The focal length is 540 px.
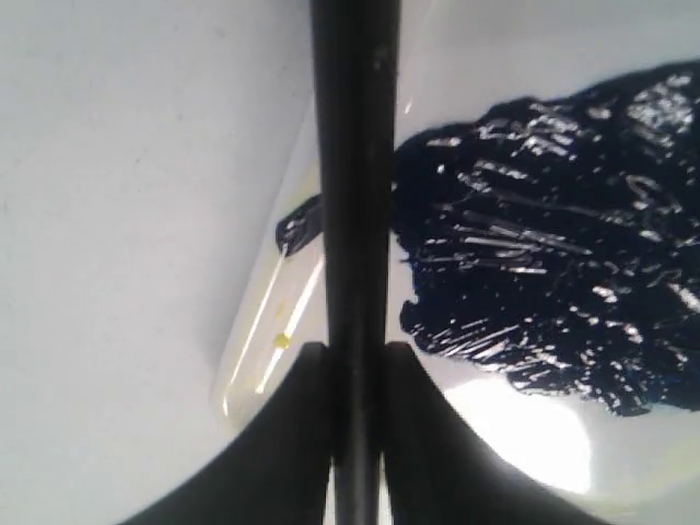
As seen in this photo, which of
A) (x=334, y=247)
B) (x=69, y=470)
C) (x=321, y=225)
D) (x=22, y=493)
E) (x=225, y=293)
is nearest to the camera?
(x=334, y=247)

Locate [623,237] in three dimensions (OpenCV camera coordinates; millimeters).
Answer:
(68, 0, 133)

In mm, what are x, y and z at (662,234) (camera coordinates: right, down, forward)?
(75, -1, 131)

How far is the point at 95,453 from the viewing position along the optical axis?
0.264 m

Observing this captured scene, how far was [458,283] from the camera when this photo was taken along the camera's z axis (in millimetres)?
153

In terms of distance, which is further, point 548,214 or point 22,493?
point 22,493

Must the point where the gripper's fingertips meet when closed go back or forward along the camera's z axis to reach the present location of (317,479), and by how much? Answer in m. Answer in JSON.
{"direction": "back", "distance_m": 0.030}

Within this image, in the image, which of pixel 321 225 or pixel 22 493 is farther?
pixel 22 493

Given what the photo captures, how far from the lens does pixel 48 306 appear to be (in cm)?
19.2

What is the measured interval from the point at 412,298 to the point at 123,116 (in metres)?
0.093

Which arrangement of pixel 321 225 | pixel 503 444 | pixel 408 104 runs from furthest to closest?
pixel 503 444 > pixel 321 225 > pixel 408 104

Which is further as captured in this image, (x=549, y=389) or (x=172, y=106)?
(x=549, y=389)

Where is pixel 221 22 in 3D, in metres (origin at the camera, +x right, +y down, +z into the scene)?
(-0.027, -0.046, 0.116)

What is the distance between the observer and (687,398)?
169 millimetres

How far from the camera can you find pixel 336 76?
0.084 m

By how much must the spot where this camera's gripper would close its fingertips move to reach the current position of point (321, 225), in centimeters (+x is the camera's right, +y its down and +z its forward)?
(-0.9, -3.5, 2.3)

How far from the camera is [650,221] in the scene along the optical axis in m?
0.129

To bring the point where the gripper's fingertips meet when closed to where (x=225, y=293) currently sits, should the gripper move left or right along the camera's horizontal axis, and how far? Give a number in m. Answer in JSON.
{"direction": "left", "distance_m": 0.041}

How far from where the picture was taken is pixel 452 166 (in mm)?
129

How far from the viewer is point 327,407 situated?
0.328 ft

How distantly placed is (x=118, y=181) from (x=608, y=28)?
0.124m

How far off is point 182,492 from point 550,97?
10.0 cm

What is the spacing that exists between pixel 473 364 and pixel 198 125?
4.40 inches

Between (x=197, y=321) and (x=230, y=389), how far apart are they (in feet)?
0.112

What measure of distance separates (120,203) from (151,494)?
198mm

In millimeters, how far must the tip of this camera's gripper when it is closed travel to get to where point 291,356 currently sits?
73

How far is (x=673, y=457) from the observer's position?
0.194 m
